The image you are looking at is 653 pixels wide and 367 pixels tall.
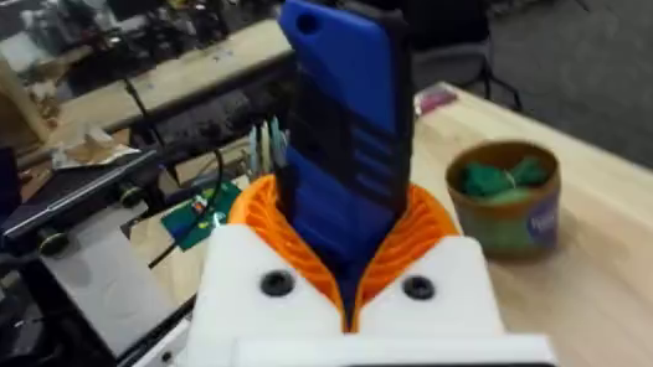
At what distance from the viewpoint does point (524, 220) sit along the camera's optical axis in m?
0.530

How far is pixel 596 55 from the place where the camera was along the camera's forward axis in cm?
278.9

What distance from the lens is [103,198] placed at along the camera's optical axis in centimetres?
35.6

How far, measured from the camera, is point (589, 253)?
0.545 metres

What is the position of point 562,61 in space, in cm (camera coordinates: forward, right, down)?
(286.7, 153.1, -79.3)

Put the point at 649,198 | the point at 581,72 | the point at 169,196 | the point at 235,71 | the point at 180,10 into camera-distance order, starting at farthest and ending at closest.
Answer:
the point at 180,10, the point at 581,72, the point at 235,71, the point at 169,196, the point at 649,198

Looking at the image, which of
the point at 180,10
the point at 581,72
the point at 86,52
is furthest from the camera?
the point at 180,10

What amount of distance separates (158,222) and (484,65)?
70.92 inches

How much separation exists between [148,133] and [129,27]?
3.223 meters

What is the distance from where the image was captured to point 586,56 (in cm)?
281.6

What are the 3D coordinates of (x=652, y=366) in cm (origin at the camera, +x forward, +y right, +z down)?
(41.8, 30.3, 17.0)

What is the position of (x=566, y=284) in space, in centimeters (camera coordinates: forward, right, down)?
(52.0, 27.7, 11.7)

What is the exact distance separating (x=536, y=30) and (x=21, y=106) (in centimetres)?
340.7

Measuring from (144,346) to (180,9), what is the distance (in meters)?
5.165

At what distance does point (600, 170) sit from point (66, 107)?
2834 millimetres

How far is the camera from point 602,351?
445 mm

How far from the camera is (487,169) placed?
0.604m

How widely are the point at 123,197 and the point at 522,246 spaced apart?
1.474 ft

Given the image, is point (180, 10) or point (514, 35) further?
point (180, 10)

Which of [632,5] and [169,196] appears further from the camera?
[632,5]

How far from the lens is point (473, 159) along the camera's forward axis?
0.625m

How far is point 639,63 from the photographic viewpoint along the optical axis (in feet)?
8.343
